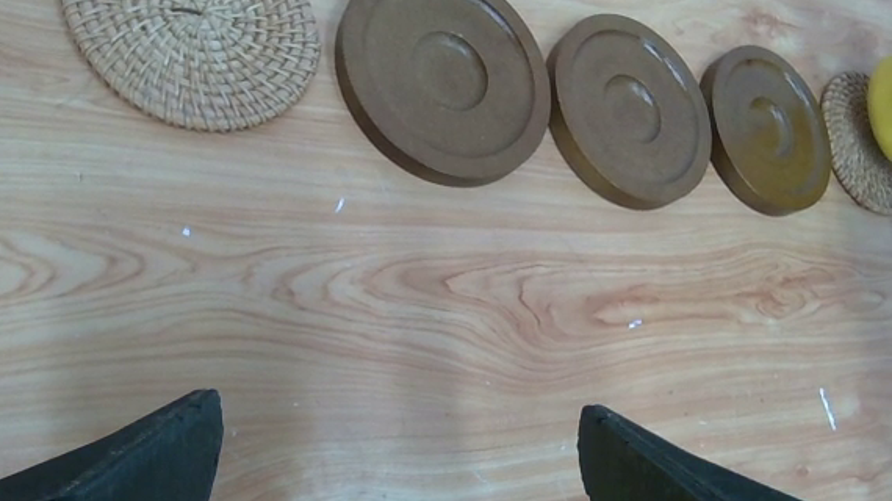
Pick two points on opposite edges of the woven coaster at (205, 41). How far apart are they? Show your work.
True span ≈ 9.4 cm
Opposite edges: (77, 43), (318, 43)
Span in pixels = 318 - 77 = 241 px
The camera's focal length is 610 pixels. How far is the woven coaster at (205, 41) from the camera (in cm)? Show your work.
Distance from the camera = focal length × true span / span in pixels = 610 × 9.4 / 241 = 23.8 cm
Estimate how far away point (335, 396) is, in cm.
24.5
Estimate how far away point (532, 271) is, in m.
0.30
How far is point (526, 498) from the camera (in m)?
0.27
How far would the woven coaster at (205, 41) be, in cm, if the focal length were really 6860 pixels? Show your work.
Distance from the camera = focal length × true span / span in pixels = 6860 × 9.4 / 241 = 267.6 cm
